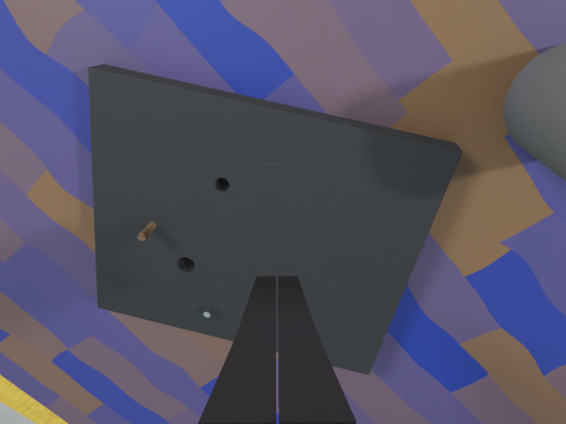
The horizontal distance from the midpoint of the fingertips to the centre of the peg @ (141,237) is 3 inches.
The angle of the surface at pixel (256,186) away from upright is 90 degrees.
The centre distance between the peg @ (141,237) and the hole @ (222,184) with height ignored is 2 inches.
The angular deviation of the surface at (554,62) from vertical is 0 degrees.
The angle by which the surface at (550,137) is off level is 90 degrees.
